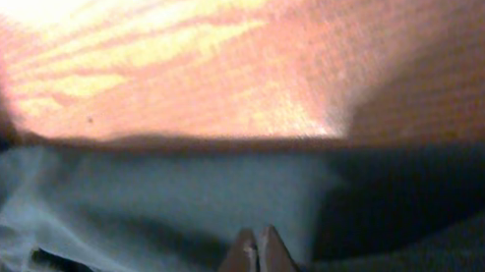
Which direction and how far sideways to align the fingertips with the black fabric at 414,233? Relative to the jaws, the side-to-side position of the black fabric at 414,233 is 56 mm to the right.
